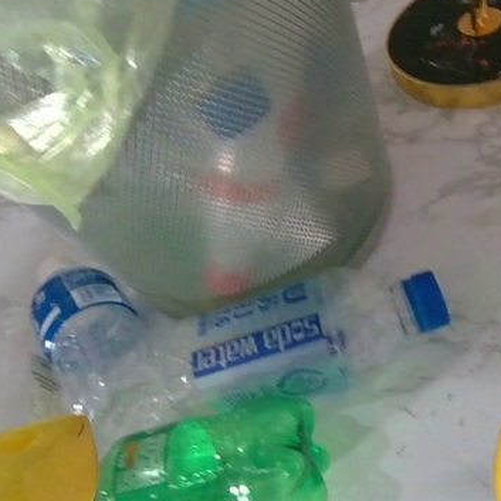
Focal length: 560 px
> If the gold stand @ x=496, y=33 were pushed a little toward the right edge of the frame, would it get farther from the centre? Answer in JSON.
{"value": "yes"}
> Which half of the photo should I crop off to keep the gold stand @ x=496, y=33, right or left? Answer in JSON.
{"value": "left"}
